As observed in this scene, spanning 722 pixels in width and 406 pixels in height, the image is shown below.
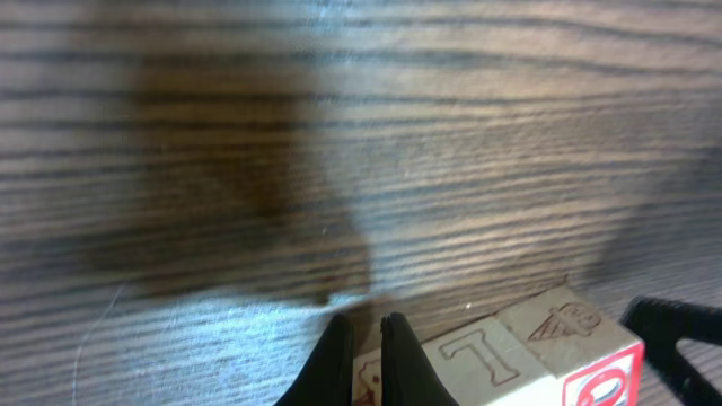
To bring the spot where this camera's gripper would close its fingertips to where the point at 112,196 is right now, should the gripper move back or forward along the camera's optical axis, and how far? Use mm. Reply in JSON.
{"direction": "back", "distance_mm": 17}

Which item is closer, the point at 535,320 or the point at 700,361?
the point at 535,320

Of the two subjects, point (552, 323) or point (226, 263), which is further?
point (552, 323)

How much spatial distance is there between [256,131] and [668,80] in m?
0.12

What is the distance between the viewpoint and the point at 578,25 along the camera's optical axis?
0.317 ft

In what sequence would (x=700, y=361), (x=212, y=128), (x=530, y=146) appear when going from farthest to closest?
(x=700, y=361) > (x=530, y=146) > (x=212, y=128)

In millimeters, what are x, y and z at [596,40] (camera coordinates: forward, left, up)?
(100, -64, 45)

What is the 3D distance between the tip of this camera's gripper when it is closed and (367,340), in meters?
0.02

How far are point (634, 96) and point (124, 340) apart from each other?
158mm

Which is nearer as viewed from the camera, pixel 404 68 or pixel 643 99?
pixel 404 68

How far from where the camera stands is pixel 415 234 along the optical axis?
10.4 cm

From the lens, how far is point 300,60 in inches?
3.15

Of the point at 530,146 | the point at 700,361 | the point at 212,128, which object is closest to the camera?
the point at 212,128

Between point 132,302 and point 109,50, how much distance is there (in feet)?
0.19

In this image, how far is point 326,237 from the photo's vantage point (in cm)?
9.6

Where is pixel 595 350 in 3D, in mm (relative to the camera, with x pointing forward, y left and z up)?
(104, -66, -42)

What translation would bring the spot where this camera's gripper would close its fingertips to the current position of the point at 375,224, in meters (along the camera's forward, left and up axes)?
(0.004, -0.004, 0.028)

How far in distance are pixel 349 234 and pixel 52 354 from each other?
7.7 centimetres

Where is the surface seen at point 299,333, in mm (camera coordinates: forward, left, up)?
(104, 18, -37)

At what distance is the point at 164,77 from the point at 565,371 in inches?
4.82

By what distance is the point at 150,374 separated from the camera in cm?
9.6

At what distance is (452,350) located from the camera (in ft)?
0.37

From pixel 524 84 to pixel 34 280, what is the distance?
0.416 feet

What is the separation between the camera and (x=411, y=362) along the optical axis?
68 millimetres

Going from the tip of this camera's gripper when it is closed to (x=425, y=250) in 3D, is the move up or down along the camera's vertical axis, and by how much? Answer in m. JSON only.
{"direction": "up", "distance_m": 0.020}

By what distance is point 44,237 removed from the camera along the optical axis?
0.08m

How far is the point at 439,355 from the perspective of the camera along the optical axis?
0.11 metres
